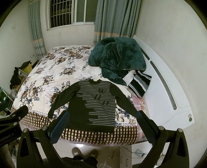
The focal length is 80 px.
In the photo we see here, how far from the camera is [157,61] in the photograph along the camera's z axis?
0.734 m

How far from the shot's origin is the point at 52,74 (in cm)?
97.5

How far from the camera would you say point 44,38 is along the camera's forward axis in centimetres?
152.4

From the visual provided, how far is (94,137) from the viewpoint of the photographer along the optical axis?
579 mm

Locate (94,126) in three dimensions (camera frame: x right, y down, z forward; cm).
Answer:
(-7.5, 33.6, 63.9)

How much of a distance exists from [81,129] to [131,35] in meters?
1.884

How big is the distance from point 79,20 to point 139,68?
1.768 m

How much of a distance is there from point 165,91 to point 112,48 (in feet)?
2.894

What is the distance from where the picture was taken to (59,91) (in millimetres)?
825

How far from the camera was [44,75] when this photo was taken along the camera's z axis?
942 mm

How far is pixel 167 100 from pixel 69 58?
146.5 centimetres

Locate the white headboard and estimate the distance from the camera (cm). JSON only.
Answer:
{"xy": [167, 90], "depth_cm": 58.3}

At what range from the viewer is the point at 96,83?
3.107 ft

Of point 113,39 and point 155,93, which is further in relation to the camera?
point 113,39

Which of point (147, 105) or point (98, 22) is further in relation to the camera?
point (98, 22)

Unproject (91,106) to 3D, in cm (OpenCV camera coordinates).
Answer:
(-11.1, 17.8, 76.3)

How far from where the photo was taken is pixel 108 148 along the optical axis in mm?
865

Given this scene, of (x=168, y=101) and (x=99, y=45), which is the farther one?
(x=99, y=45)
